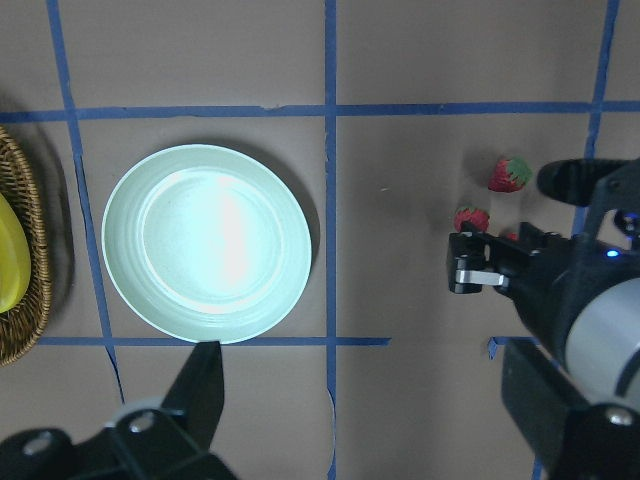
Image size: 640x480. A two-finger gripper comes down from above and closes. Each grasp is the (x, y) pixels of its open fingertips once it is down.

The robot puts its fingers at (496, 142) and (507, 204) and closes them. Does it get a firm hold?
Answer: Yes

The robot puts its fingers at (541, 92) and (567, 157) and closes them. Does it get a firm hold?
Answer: No

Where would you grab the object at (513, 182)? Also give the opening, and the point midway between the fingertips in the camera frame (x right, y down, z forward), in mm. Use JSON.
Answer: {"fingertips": [[500, 147], [510, 197]], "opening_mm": 48, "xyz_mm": [161, -60, 426]}

